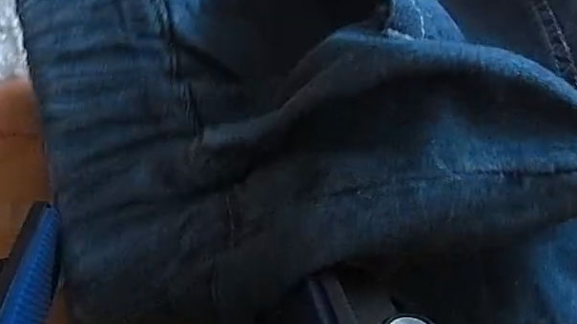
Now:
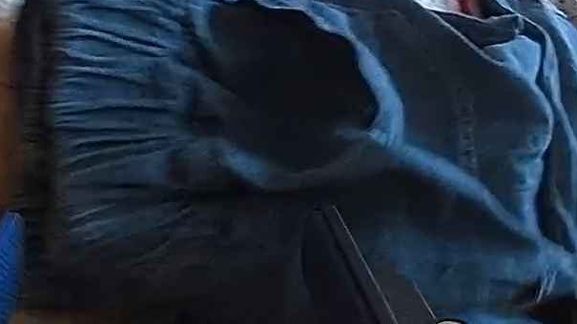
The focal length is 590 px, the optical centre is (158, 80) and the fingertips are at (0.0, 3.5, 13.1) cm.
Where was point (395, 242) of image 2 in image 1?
[451, 156]
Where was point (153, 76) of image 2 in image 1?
[144, 104]
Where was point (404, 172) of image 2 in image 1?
[432, 77]
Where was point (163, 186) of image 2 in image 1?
[155, 195]
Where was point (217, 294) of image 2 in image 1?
[248, 291]
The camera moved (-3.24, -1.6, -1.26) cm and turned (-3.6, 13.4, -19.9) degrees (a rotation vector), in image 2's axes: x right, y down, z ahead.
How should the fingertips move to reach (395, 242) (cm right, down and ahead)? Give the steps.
Same point in image 1: (451, 156)
Lens distortion: large, but it has little effect on this depth
Corrected for the turn = (451, 156) rotated by (3.6, -13.4, 19.9) degrees = (262, 179)
Disparity in x = 262 - 395 = -133 px
Pixels from centre = 262 - 158 = 104 px
Depth = (focal length * move right - pixels from centre * move ahead) / disparity = (590 * (-3.24) - 104 * (-1.26)) / (-133) = (-1911.6 - (-131.04)) / (-133) = -1780.56 / (-133) = 13.4 cm
Right of the camera ≈ 5.9 cm
Down from the camera ≈ 4.0 cm
From the fingertips = (right, down, depth) - fingertips = (5.9, 4.0, 13.4) - (0.0, 3.5, 13.1) = (5.9, 0.5, 0.3) cm
Between the fingers? no
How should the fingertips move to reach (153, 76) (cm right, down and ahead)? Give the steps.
Same point in image 1: (144, 104)
Lens distortion: small
Corrected for the turn = (144, 104) rotated by (3.6, -13.4, 19.9) degrees = (4, 37)
Disparity in x = 4 - 153 = -149 px
Pixels from centre = 4 - 158 = -154 px
Depth = (focal length * move right - pixels from centre * move ahead) / disparity = (590 * (-3.24) - (-154) * (-1.26)) / (-149) = (-1911.6 - 194.04) / (-149) = -2105.64 / (-149) = 14.1 cm
Right of the camera = (x - centre x) * depth / focal length = (153 - 158) * 14.1 / 590 = -0.1 cm
Down from the camera = (y - centre y) * depth / focal length = (76 - 80) * 14.1 / 590 = -0.1 cm
From the fingertips = (right, down, depth) - fingertips = (-0.1, -0.1, 14.1) - (0.0, 3.5, 13.1) = (-0.1, -3.6, 1.0) cm
Between the fingers? no
